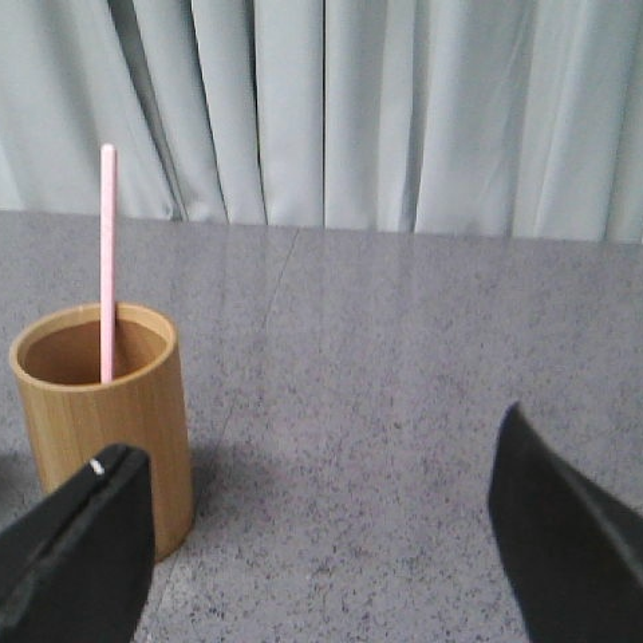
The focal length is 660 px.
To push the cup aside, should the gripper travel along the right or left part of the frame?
left
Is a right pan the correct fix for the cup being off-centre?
no
